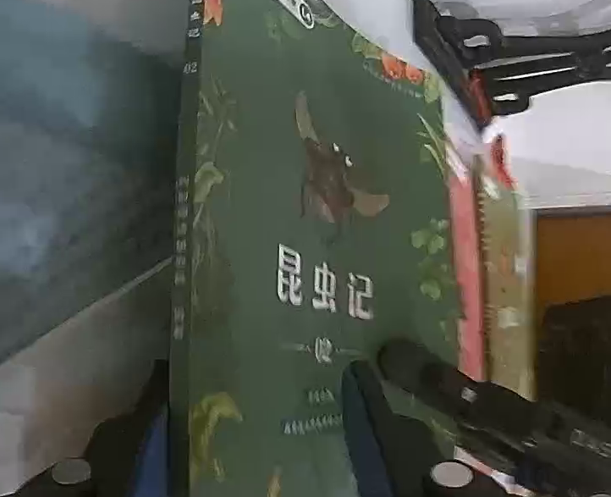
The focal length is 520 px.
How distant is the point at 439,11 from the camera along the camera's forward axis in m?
0.329

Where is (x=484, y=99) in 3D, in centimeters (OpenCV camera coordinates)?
(14.6, -11.8, 38.9)

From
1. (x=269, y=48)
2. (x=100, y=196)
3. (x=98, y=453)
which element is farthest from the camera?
(x=269, y=48)

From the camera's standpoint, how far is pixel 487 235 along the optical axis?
379 millimetres

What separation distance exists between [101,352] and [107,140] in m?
0.051

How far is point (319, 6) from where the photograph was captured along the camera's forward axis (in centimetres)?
20.0

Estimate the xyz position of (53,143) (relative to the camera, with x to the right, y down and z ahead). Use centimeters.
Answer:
(-5.6, -2.3, 10.4)

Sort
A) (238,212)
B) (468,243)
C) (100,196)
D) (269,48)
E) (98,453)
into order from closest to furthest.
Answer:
(98,453) < (100,196) < (238,212) < (269,48) < (468,243)

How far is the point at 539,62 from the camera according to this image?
0.341 meters

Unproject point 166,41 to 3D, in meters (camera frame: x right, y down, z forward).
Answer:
(-0.041, -0.062, 0.143)

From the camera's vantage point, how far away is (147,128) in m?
0.128

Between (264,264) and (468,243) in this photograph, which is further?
(468,243)

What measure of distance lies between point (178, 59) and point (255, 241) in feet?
0.196

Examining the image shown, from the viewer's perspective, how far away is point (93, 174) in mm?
113

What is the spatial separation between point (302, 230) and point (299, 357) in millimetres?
42

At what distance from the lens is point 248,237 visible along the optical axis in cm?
14.4

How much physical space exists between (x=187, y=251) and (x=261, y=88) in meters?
0.065

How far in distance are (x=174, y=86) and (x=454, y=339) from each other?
8.04 inches

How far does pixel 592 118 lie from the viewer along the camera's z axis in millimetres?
429

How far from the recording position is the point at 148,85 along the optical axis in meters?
0.130

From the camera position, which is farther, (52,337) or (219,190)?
(219,190)

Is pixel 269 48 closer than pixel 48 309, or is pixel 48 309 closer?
pixel 48 309

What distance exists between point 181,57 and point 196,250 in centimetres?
6.5
